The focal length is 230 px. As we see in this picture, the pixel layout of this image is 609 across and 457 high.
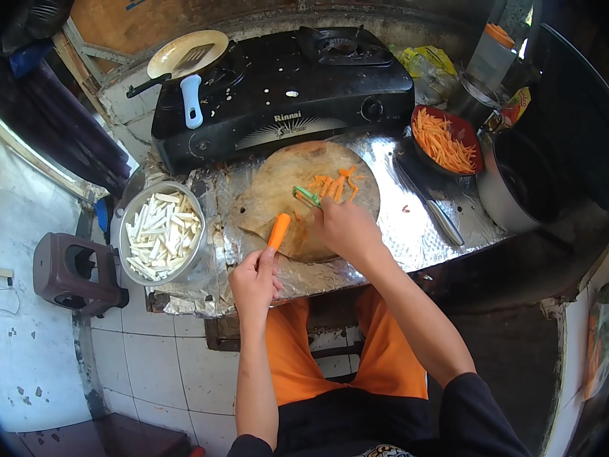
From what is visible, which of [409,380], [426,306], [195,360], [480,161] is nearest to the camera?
[426,306]

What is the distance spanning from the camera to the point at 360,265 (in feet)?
0.96

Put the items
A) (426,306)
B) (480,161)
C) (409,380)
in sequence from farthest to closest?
(480,161), (409,380), (426,306)

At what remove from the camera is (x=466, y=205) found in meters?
0.42

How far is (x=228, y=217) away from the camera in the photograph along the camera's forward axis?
43.8 centimetres

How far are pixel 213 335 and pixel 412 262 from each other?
0.90 meters

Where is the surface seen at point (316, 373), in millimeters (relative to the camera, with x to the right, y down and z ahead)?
(27, 305, 424)

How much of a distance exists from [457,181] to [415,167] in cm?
11.1

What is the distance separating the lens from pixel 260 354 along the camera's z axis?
0.32 metres

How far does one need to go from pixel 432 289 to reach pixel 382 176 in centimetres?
50.3

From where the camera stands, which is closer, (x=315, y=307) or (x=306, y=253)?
(x=306, y=253)

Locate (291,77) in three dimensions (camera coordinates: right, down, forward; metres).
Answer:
(-0.027, -0.308, 0.402)

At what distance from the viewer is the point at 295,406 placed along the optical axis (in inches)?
14.01

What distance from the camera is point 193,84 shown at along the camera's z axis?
0.34 m

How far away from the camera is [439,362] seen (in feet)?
0.77

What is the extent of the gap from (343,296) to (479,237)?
0.65 m

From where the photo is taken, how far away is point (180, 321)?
0.97 metres

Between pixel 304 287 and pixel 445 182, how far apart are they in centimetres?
37.5

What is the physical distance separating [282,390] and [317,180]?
40.3cm

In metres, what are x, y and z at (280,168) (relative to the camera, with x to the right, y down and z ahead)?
(-0.046, -0.117, 0.443)

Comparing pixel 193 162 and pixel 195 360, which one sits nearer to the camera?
pixel 193 162

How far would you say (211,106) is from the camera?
39.2cm

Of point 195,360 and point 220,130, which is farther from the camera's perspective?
point 195,360
